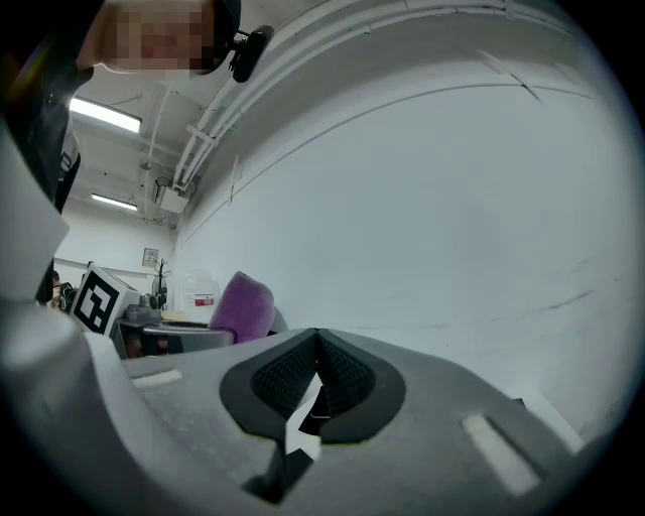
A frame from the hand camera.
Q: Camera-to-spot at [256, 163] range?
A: about 122.4 centimeters
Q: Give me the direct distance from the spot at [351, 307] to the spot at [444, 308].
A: about 33.3 centimeters
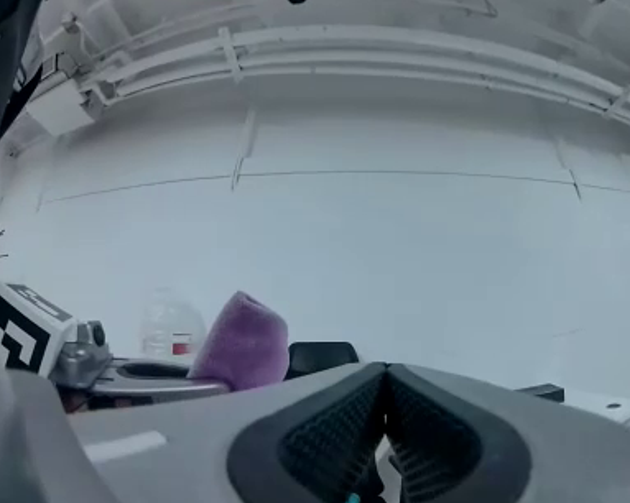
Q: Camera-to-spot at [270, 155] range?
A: about 165.4 centimeters
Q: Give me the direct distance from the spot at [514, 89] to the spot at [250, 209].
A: about 191.4 centimeters
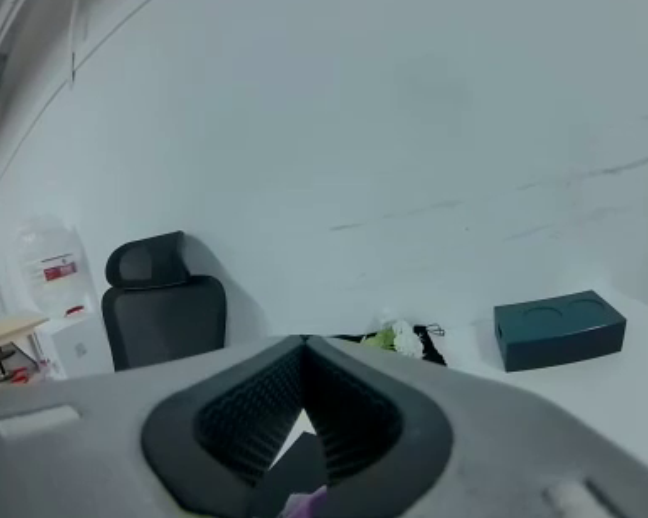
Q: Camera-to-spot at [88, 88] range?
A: about 75.8 centimeters
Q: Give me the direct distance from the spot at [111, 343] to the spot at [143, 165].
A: about 69.3 centimeters
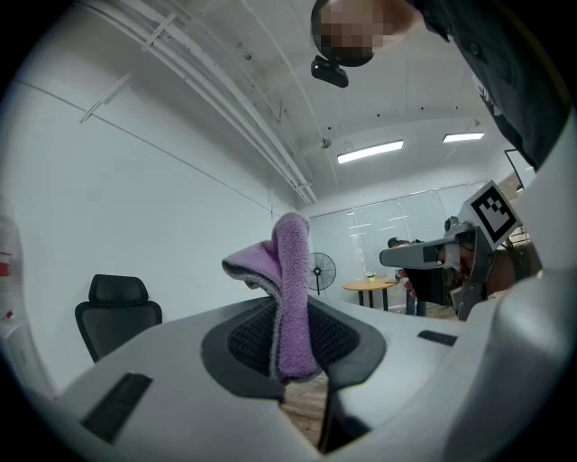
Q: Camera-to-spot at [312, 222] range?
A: about 327.4 centimeters
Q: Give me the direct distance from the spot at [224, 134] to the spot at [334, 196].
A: about 257.9 centimeters
